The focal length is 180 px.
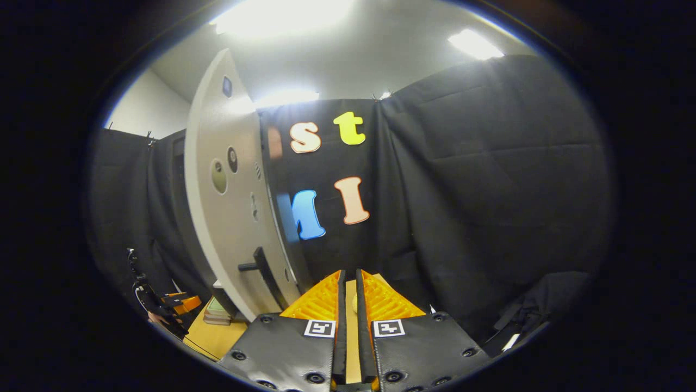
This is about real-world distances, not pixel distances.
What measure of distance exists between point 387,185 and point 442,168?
384 millimetres

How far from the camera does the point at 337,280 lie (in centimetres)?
11.4

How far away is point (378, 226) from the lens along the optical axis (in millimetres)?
1080

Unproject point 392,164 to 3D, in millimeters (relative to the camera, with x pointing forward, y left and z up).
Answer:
(1073, -276, 263)

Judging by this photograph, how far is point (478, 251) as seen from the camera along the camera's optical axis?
64.4cm

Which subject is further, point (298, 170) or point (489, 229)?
point (298, 170)

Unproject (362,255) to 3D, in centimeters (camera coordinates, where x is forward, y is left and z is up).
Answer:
(104.1, -8.5, -39.5)

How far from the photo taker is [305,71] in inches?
35.09

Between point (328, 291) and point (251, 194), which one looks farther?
point (251, 194)

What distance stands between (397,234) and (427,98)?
98.3 centimetres

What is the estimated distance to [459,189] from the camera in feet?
2.349

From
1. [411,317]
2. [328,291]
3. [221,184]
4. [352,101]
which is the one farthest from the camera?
[352,101]

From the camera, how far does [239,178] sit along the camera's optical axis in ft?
0.713

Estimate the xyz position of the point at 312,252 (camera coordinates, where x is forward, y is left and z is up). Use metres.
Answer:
(0.929, 0.207, -0.335)

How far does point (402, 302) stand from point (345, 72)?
1.418 m

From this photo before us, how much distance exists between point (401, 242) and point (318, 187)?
648 millimetres

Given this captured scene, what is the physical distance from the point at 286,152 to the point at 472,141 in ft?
3.234

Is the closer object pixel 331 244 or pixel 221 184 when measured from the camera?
pixel 221 184

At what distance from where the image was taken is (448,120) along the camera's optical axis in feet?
2.321

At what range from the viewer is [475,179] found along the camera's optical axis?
643 mm

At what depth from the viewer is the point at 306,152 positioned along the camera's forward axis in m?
0.968

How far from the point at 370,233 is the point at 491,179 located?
77.7 cm

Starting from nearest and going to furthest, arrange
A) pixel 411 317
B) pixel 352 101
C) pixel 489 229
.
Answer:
pixel 411 317 < pixel 489 229 < pixel 352 101
